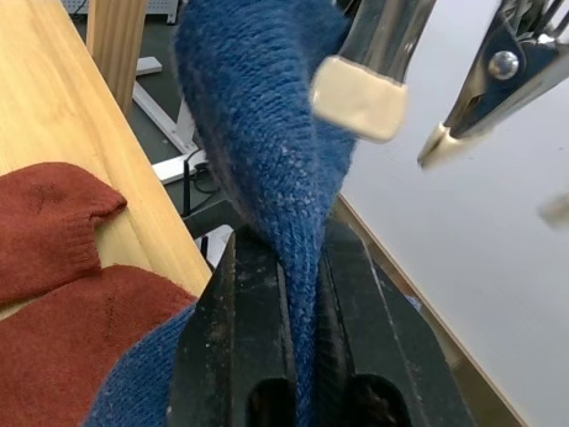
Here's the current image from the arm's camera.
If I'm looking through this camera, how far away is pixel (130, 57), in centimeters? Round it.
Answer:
42cm.
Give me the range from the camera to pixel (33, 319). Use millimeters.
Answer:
It's roughly 227mm from the lens.
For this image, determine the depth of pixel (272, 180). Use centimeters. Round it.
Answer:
Around 7cm.
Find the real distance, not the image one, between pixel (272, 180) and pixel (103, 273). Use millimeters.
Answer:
209mm
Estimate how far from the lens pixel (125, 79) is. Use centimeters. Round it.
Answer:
Roughly 43cm from the viewpoint.
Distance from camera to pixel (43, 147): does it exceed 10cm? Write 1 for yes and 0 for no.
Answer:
1
